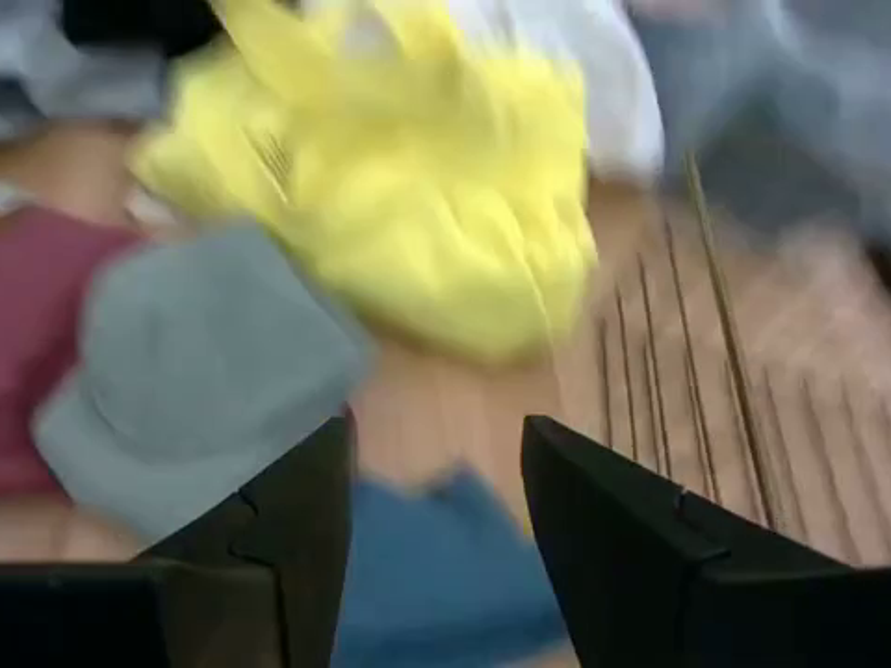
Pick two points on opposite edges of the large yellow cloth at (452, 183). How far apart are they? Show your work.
Actual span ≈ 25.7 cm
Edges: (193, 57), (595, 253)
Apparent span = √((595 − 193)² + (253 − 57)²) = 447 px
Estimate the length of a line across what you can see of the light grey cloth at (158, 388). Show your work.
Actual span ≈ 12.4 cm
Edges: (55, 469), (298, 280)
Apparent span = √((298 − 55)² + (469 − 280)²) = 308 px
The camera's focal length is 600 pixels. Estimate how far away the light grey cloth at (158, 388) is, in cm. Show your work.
Distance from the camera = focal length × actual span ÷ apparent span = 600 × 12.4 ÷ 308 = 24.2 cm
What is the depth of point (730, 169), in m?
0.399
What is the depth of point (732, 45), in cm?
35.7
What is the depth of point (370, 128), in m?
0.294
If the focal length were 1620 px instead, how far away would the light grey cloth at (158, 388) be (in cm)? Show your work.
Distance from the camera = focal length × actual span ÷ apparent span = 1620 × 12.4 ÷ 308 = 65.2 cm
